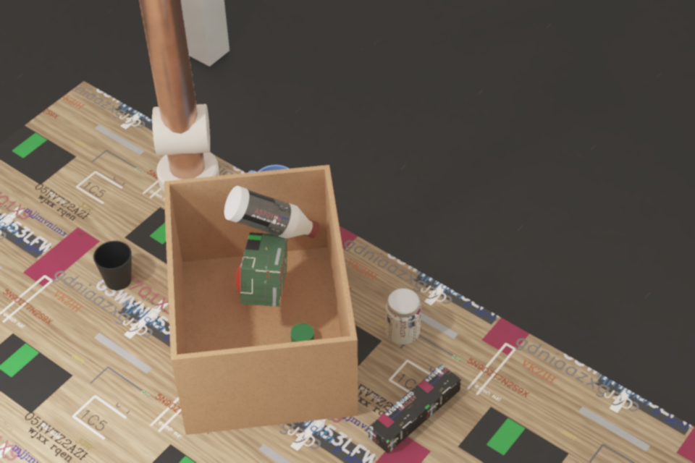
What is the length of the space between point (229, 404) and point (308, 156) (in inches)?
64.56

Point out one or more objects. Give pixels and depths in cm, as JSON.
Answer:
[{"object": "cylinder", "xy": [302, 333], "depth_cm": 232.5}, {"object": "cup", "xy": [114, 264], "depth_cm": 244.8}]

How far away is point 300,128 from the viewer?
379.9cm

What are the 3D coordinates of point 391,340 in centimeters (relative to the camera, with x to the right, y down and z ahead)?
(8.0, 19.8, 233.6)

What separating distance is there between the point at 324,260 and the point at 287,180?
0.208 metres

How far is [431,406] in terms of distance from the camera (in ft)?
7.248

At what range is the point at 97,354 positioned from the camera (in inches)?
91.84

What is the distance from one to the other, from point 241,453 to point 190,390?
0.518 feet

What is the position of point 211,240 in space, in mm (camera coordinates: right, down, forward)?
(-259, 17, 2436)

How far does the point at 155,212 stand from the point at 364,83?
149.0 centimetres

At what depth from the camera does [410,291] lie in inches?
90.47

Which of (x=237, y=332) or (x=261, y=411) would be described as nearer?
(x=261, y=411)

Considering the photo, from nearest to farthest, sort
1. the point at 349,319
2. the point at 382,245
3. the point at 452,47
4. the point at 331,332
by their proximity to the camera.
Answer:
the point at 349,319, the point at 331,332, the point at 382,245, the point at 452,47

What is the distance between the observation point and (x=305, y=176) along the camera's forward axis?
2.339 metres

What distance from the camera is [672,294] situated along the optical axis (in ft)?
11.038

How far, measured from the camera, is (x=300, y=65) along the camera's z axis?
3.986m

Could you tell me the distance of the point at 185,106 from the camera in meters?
2.424

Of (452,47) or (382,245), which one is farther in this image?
(452,47)
